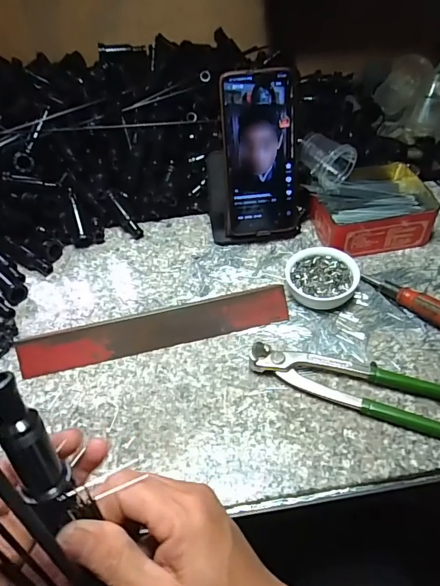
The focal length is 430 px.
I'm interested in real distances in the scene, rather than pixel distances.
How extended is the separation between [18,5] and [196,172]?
0.33 m

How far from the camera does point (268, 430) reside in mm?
357

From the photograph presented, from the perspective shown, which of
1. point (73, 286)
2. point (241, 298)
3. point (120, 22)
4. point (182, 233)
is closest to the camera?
point (241, 298)

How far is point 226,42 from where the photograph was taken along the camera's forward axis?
63.7 cm

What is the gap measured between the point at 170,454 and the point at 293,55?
596mm

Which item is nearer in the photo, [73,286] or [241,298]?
[241,298]

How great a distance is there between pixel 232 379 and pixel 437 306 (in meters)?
0.20

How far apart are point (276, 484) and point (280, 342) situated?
5.20 inches

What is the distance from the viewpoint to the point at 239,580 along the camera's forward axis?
0.640 feet

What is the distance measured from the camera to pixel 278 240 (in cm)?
51.4

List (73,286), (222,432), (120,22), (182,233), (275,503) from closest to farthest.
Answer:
1. (275,503)
2. (222,432)
3. (73,286)
4. (182,233)
5. (120,22)

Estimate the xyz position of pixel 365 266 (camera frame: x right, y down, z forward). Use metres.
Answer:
(0.161, -0.029, 0.478)

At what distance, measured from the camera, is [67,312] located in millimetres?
459

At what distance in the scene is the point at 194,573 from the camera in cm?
19.2

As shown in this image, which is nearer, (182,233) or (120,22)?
(182,233)

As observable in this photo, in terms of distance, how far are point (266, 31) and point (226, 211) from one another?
333 mm

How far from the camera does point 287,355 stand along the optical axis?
1.265 ft

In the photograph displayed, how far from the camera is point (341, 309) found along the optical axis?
1.438 ft

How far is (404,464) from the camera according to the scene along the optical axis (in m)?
0.33

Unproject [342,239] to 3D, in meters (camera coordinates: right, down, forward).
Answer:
(0.132, -0.058, 0.466)

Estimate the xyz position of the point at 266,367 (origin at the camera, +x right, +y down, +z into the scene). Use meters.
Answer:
(0.041, 0.066, 0.383)

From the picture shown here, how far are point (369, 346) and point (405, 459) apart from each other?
10.7 centimetres

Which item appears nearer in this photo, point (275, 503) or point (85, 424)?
point (275, 503)
